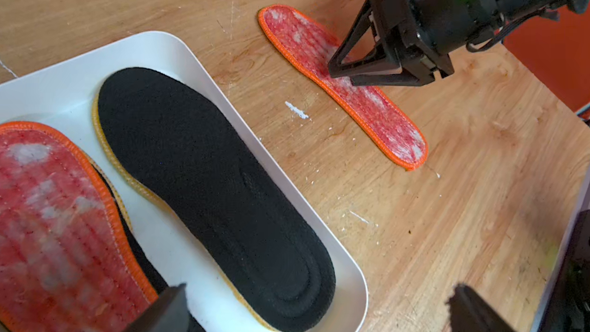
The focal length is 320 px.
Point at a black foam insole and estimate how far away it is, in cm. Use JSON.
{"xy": [210, 190], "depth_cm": 23.5}
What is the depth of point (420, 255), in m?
0.293
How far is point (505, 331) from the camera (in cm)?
7.4
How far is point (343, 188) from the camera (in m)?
0.298
